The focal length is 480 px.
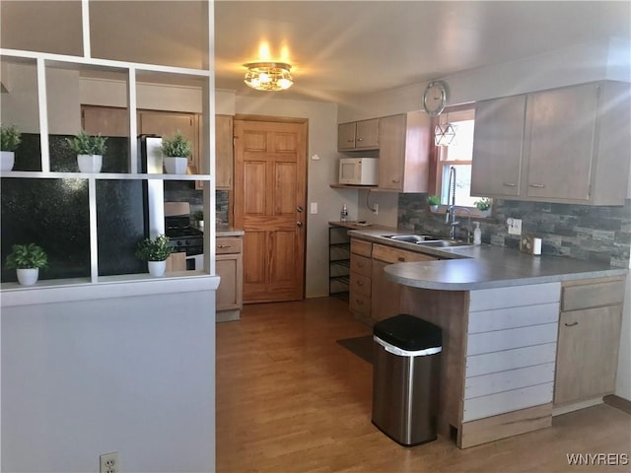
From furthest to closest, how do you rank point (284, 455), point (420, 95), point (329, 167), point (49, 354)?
point (329, 167)
point (420, 95)
point (284, 455)
point (49, 354)

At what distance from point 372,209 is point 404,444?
3.46 meters

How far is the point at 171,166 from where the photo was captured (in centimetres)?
209

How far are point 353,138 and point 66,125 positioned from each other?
308 centimetres

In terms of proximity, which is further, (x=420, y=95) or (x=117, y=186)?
(x=420, y=95)

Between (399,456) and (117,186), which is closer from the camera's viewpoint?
(117,186)

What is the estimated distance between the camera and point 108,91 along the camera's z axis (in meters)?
4.75

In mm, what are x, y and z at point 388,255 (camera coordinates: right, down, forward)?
(672, 176, 4434)

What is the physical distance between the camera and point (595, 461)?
266 cm

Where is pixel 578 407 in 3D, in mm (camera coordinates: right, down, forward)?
(1765, 1149, 3256)

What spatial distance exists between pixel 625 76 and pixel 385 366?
94.2 inches

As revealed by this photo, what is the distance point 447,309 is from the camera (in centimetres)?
287

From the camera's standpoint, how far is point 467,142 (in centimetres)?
447

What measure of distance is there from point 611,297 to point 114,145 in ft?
10.3

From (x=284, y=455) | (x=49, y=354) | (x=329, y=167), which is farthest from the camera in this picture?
(x=329, y=167)

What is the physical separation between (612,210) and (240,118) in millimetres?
3827

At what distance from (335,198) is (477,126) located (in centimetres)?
242

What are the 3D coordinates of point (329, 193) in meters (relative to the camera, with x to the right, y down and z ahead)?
(0.18, -0.54, 6.05)

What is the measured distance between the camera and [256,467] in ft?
8.32

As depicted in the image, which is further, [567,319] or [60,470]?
[567,319]

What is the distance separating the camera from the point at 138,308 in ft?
6.70

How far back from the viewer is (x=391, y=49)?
335cm

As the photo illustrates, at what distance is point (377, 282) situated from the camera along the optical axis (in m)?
4.68
